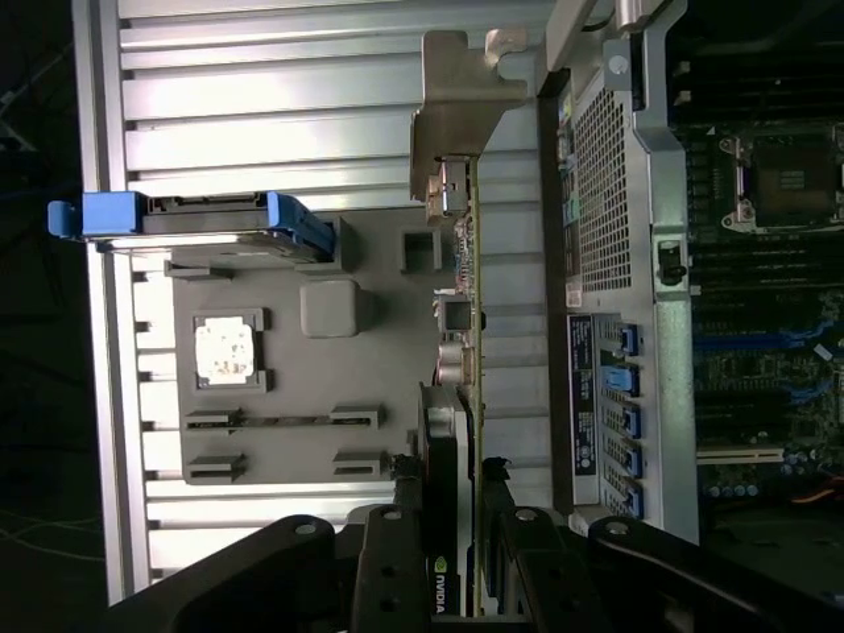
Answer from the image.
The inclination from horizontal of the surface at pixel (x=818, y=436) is 1 deg.
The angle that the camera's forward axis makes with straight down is 3 deg.
